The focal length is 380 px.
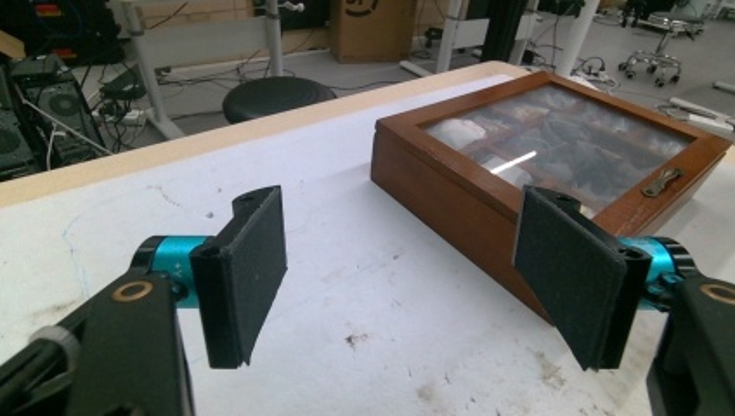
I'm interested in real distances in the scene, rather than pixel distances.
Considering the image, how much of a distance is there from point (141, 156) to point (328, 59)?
2436 mm

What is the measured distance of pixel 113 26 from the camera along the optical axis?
215.5 centimetres

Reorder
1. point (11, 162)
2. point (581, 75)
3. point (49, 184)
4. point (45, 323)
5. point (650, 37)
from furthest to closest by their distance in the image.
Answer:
1. point (650, 37)
2. point (581, 75)
3. point (11, 162)
4. point (49, 184)
5. point (45, 323)

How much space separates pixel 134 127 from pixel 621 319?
2.038 meters

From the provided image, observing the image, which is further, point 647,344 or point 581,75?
point 581,75

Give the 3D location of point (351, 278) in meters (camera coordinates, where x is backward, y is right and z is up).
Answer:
(-0.261, -0.012, -0.048)

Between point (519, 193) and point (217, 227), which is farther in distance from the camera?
point (217, 227)

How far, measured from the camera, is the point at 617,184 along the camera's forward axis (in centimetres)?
29.1

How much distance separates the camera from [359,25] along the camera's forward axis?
2409 mm

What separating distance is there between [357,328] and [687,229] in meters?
0.310

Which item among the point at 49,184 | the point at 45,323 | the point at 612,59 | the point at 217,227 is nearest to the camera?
the point at 45,323

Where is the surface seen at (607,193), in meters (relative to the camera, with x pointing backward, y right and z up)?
(-0.283, 0.182, 0.011)

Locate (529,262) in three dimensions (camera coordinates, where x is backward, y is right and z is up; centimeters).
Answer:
(-10.1, 4.3, -1.5)

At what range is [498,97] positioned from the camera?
386mm

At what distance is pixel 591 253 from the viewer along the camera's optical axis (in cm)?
7.5

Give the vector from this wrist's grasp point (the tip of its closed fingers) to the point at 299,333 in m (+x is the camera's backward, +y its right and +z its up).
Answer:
(-0.114, -0.051, -0.073)

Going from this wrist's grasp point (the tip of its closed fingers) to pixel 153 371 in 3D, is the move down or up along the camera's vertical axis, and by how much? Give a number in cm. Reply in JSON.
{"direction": "down", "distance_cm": 2.0}

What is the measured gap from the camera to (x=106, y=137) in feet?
5.354

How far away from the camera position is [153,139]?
164.5 centimetres

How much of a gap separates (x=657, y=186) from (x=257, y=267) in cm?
29.7

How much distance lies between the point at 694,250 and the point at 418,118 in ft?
0.830

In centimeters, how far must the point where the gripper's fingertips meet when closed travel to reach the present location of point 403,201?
21.3

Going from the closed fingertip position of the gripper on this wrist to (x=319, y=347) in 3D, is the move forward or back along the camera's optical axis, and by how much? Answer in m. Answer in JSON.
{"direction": "forward", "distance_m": 0.108}

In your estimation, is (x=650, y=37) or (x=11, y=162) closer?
(x=11, y=162)

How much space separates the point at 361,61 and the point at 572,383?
2.604 metres

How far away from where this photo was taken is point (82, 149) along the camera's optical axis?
1.325m

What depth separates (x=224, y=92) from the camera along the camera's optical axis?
82.16 inches
